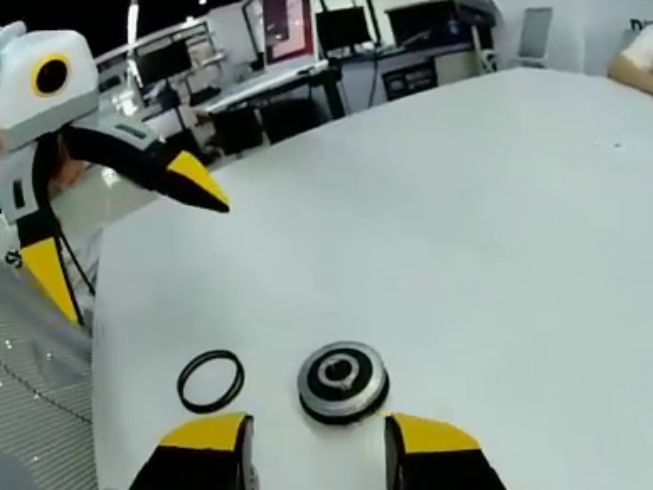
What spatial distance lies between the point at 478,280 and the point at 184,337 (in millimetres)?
205

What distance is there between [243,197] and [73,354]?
27.3 centimetres

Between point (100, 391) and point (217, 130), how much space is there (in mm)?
3290

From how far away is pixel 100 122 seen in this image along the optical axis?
0.652 ft

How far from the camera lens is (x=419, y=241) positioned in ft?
0.875

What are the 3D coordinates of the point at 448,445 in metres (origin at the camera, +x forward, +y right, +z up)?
(0.075, 0.031, -0.050)

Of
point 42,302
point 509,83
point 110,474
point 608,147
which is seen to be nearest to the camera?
point 110,474

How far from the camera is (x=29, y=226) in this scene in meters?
0.146

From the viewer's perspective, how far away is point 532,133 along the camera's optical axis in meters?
0.412

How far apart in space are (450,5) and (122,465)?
3.136 meters

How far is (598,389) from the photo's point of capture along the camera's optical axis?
4.95 inches

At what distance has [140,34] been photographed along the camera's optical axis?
11.679ft

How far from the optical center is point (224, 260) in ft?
1.028

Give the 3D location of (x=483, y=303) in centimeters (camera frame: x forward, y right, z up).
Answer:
(19.7, 9.4, -3.5)

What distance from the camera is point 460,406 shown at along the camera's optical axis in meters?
0.147

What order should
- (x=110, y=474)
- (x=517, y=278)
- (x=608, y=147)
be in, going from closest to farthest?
1. (x=110, y=474)
2. (x=517, y=278)
3. (x=608, y=147)

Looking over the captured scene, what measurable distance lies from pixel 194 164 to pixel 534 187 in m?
0.293

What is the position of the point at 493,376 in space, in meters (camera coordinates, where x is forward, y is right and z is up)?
(0.155, 0.083, -0.065)

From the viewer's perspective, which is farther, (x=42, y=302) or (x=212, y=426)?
(x=42, y=302)

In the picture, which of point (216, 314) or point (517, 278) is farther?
point (216, 314)

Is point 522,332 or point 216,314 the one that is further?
point 216,314

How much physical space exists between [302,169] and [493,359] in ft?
1.210

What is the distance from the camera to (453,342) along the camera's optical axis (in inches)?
7.10
